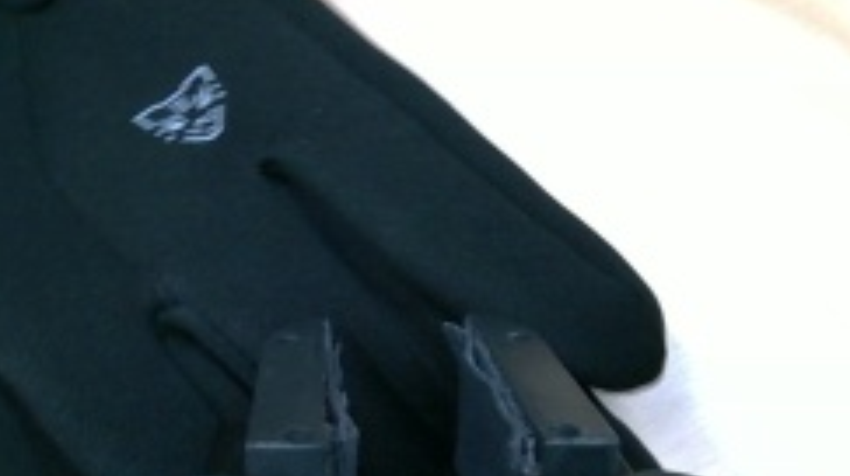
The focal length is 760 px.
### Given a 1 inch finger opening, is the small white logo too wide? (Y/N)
N

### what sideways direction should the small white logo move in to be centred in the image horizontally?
right

